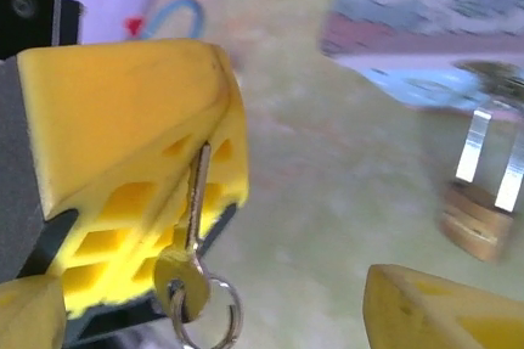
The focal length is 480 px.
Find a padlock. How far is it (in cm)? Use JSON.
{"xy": [477, 218], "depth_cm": 20.5}
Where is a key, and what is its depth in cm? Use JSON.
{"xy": [180, 266], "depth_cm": 9.4}
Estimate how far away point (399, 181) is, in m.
0.264
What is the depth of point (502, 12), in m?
0.174
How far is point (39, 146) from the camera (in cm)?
8.3
